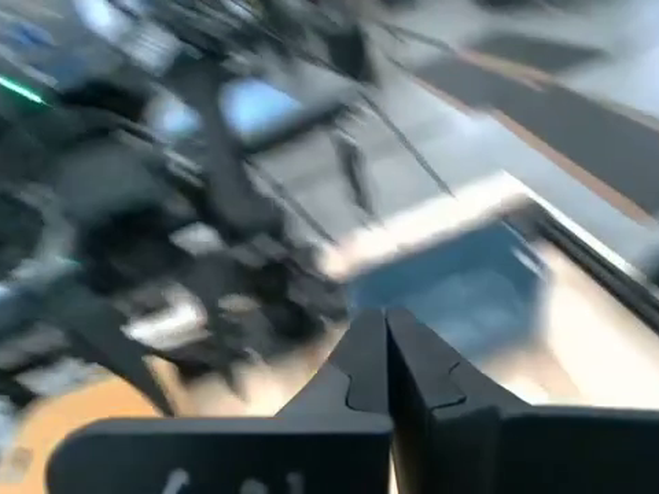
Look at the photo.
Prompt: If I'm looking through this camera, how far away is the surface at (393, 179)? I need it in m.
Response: Looking through the camera, the surface at (393, 179) is about 2.47 metres away.

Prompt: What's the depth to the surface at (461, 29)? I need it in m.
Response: The camera is separated from the surface at (461, 29) by 3.70 metres.

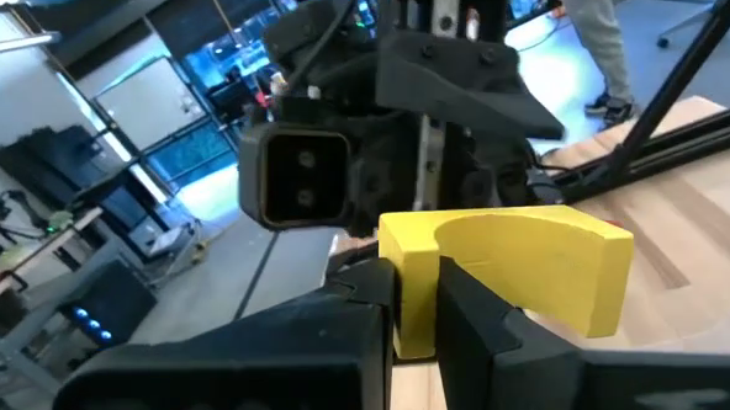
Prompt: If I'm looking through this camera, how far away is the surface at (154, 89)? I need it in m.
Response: Looking through the camera, the surface at (154, 89) is about 4.52 metres away.

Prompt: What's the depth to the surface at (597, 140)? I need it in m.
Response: The camera is separated from the surface at (597, 140) by 0.74 metres.

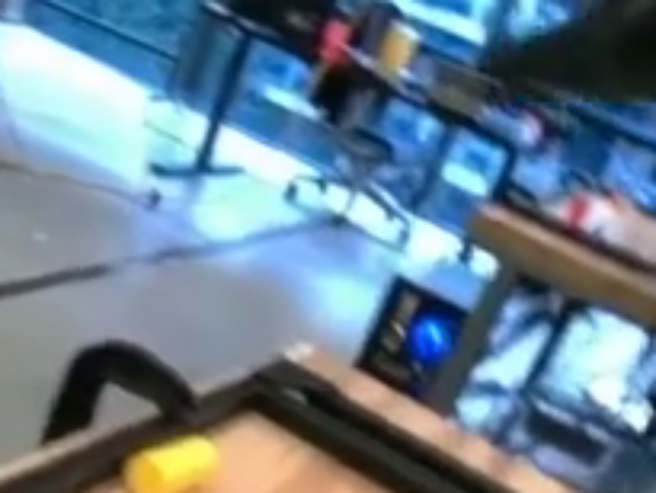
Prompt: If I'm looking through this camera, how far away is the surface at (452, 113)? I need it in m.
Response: Looking through the camera, the surface at (452, 113) is about 4.56 metres away.

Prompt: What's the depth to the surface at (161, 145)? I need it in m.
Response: The camera is separated from the surface at (161, 145) by 4.86 metres.

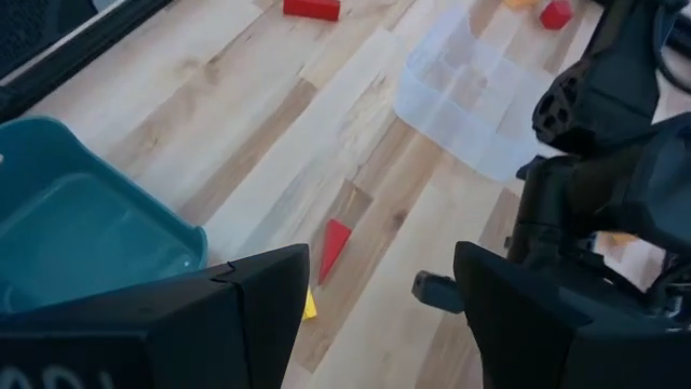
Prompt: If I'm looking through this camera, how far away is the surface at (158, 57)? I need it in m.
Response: Looking through the camera, the surface at (158, 57) is about 0.41 metres away.

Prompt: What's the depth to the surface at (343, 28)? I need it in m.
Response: The camera is separated from the surface at (343, 28) by 0.49 metres.

